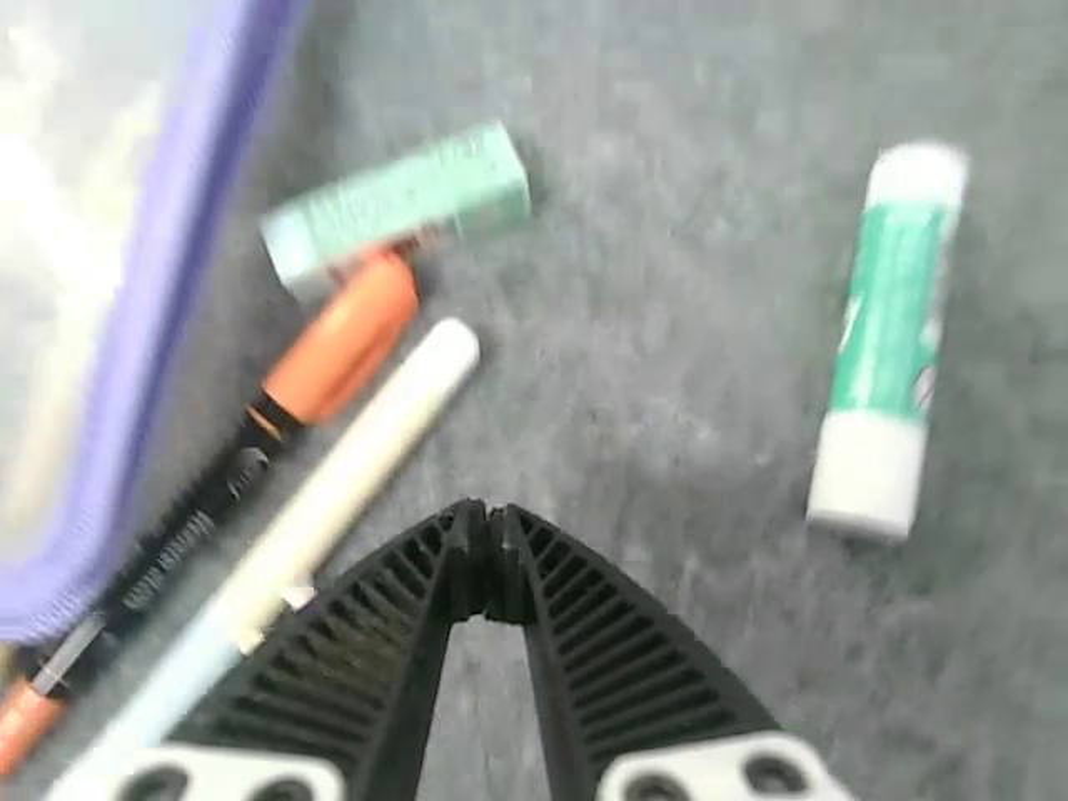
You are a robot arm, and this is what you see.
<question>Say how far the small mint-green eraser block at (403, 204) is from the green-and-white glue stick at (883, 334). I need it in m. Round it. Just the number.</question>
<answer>0.11</answer>
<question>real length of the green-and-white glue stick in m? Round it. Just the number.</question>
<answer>0.09</answer>
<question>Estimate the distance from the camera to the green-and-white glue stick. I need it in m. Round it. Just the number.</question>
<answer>0.15</answer>
